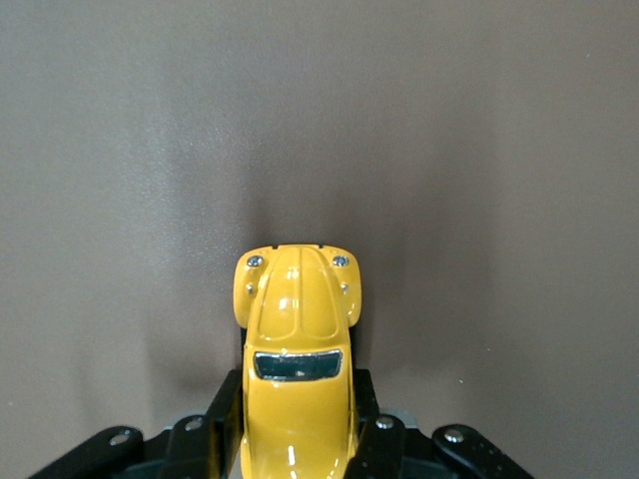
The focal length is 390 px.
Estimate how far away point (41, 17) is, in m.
0.14
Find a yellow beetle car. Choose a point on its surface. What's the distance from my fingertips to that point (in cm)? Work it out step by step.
Where the fingertips would meet: pixel (298, 390), depth ≈ 16.4 cm
Yellow beetle car: pixel (296, 291), depth ≈ 13.3 cm
Forward = object depth - fingertip depth = 13.3 - 16.4 = -3.1 cm
Right of the fingertips ≈ 0.1 cm
Down from the fingertips ≈ -4.6 cm
Distance = sqrt(forward^2 + right^2 + down^2) = sqrt((-3.1)^2 + 0.1^2 + (-4.6)^2) = 5.5 cm
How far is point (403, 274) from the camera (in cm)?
16.3
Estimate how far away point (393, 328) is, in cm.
16.6
